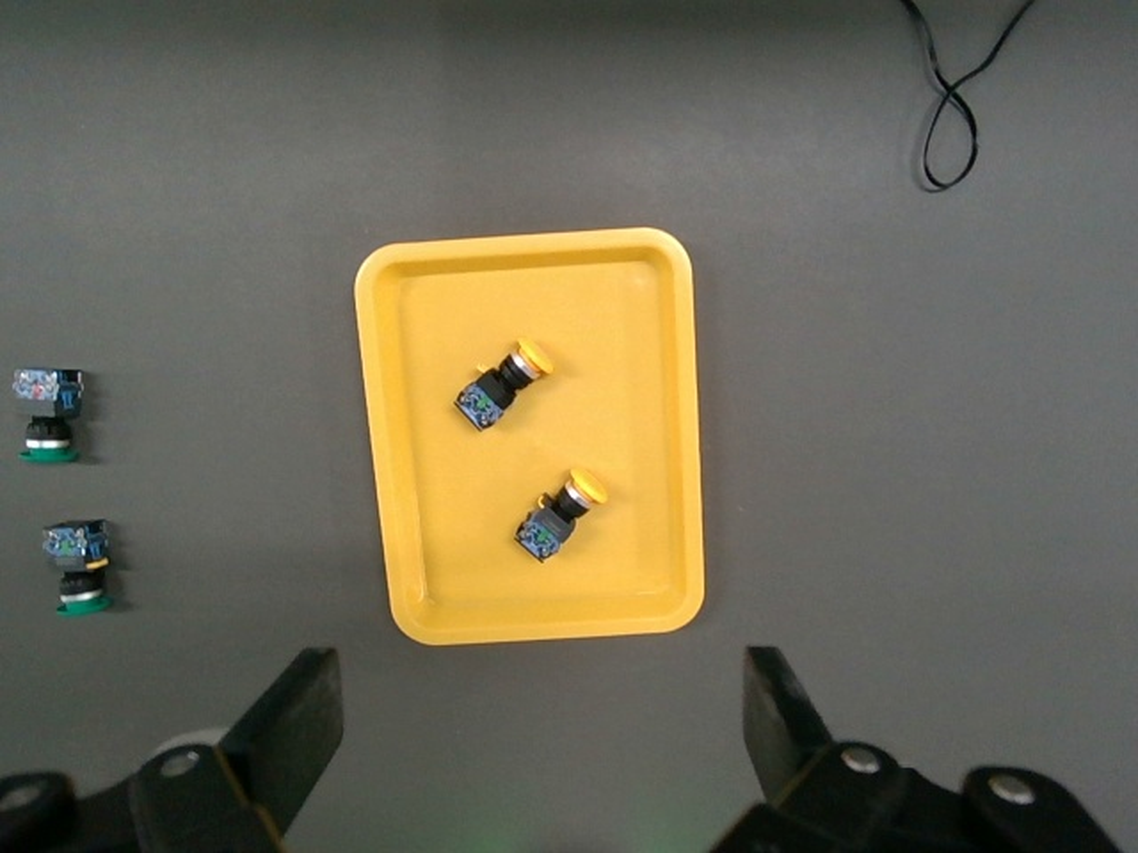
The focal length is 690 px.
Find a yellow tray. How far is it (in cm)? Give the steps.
Location: (429, 358)
Opposite edges: (520, 237), (545, 640)
Apparent size = √((545 − 520)² + (640 − 237)²) = 404 px
Actual size ≈ 33.3 cm
Distance = focal length × actual size / apparent size = 690 × 33.3 / 404 = 56.9 cm
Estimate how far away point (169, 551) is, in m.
0.61
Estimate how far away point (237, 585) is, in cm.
61.3
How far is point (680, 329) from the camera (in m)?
0.55
